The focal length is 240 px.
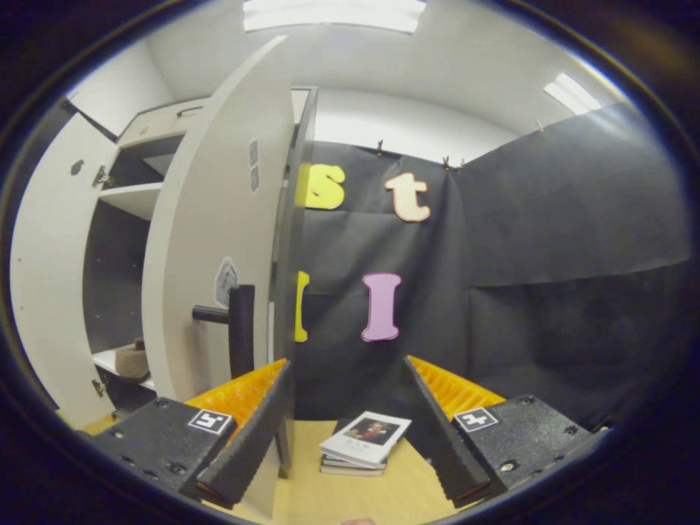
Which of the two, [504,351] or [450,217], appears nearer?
[504,351]

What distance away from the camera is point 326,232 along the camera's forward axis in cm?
90.3

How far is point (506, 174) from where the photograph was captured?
2.590ft

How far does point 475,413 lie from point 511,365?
0.958 metres

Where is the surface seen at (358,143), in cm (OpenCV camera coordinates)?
(4.9, -69.5, 105.6)

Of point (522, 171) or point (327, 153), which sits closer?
point (522, 171)

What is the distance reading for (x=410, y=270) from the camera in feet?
2.956

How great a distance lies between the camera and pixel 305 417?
74.9 cm

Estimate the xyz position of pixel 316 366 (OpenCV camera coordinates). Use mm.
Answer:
(-126, 449, 803)

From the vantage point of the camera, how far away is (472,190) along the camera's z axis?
0.943 meters

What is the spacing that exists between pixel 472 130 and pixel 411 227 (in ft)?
3.712

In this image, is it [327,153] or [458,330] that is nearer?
[458,330]

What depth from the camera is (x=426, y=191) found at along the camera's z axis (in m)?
0.989

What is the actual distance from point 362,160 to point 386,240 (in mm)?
471

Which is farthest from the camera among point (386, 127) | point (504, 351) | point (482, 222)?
point (386, 127)

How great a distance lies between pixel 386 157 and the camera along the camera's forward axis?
3.431 ft

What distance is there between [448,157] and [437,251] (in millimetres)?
634

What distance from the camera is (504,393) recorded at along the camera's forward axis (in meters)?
0.668

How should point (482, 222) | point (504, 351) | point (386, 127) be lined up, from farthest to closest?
point (386, 127), point (482, 222), point (504, 351)

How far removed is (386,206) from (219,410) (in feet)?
3.208

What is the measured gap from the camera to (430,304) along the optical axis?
88.6cm

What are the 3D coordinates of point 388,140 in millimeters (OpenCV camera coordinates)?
(211, -744, 1083)

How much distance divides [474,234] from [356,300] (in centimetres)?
59.5
